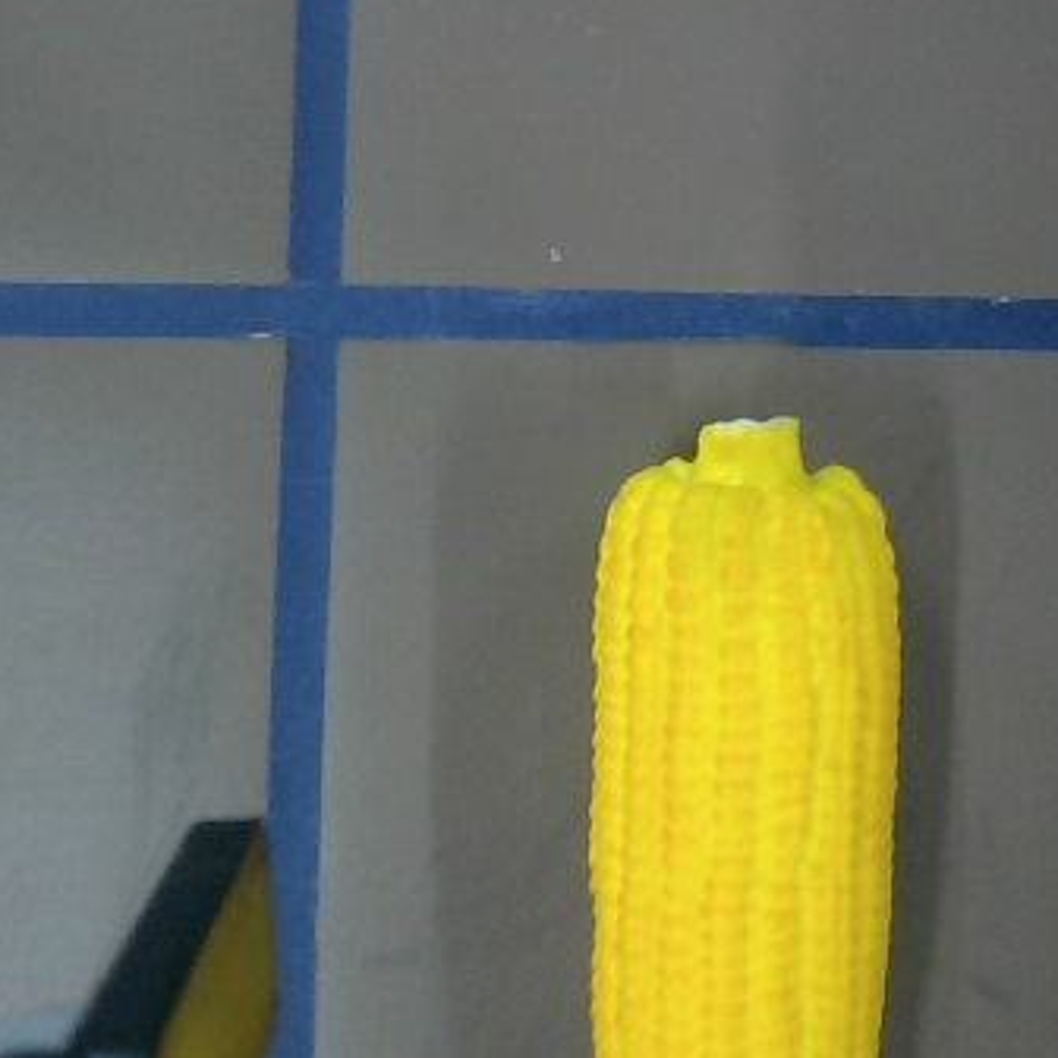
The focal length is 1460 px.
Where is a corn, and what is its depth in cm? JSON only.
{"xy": [750, 590], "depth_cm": 23.0}
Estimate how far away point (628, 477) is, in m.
0.272
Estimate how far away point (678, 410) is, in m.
0.272
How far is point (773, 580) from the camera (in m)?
0.230
